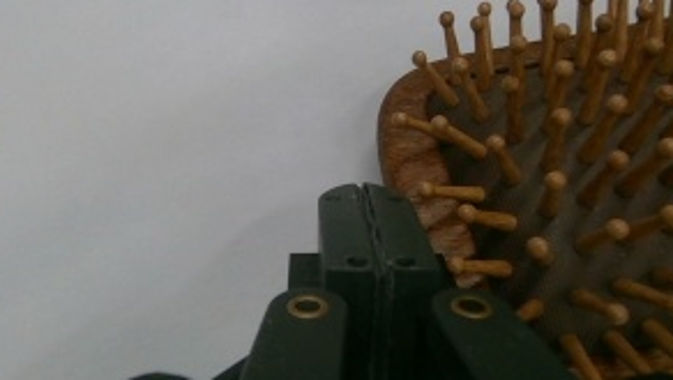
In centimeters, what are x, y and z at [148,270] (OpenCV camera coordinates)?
(-4.4, 1.9, 11.5)

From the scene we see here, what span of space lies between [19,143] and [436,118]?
0.11 meters

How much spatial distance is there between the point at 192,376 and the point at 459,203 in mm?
65

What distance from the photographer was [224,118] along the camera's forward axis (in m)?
0.14

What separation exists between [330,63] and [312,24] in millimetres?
17

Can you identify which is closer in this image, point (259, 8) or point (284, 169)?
point (284, 169)

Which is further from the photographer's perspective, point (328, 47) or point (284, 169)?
point (328, 47)

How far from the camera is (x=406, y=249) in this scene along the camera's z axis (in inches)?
3.03

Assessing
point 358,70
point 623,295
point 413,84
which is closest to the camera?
point 623,295

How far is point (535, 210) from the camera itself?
0.312 feet

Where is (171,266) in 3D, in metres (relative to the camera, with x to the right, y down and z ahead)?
(-0.039, 0.018, 0.116)

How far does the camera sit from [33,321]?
0.360ft

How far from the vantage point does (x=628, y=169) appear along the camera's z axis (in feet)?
0.32

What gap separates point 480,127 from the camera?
0.10 m

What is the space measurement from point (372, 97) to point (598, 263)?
0.236ft

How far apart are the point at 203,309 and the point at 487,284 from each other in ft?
0.20

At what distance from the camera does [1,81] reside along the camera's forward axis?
0.15 m

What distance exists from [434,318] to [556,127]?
45mm

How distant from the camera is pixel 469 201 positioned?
9.5cm

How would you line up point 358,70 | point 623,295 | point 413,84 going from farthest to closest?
point 358,70
point 413,84
point 623,295

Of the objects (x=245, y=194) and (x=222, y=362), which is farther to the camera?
(x=245, y=194)

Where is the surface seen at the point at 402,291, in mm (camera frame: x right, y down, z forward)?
(9, 15, 73)

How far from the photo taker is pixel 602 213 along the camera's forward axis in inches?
3.73
